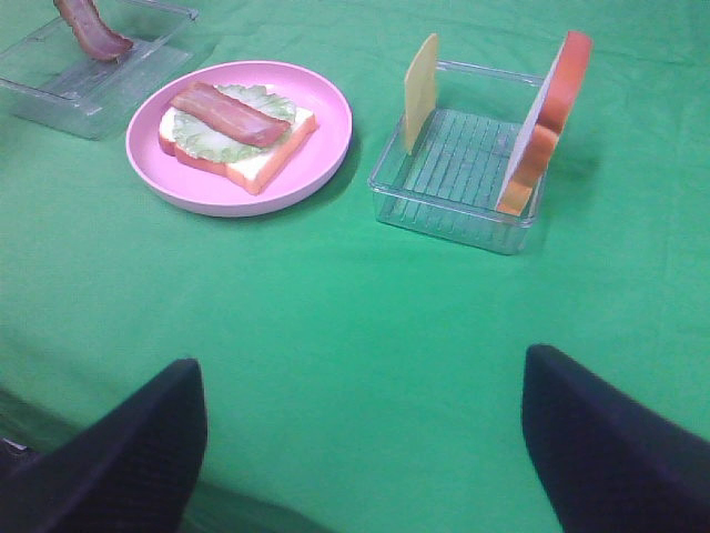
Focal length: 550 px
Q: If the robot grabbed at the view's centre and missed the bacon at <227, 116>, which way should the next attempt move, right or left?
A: Left.
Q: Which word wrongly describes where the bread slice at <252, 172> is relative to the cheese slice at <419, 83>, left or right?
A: Right.
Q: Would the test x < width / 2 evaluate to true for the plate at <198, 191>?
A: Yes.
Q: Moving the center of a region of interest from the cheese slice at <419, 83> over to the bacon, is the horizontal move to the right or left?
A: Left.
